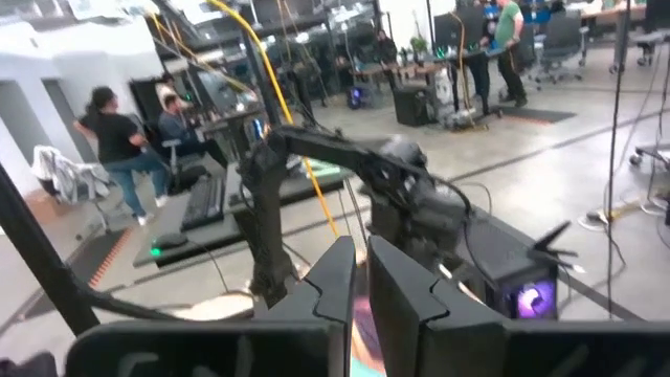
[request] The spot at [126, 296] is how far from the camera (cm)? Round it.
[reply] 274
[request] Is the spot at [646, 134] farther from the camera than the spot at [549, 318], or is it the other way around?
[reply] spot at [646, 134]
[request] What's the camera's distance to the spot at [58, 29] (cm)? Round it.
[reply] 462
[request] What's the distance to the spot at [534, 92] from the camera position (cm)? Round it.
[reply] 546
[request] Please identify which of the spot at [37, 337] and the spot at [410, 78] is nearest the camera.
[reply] spot at [37, 337]
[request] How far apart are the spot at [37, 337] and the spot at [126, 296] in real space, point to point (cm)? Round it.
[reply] 59
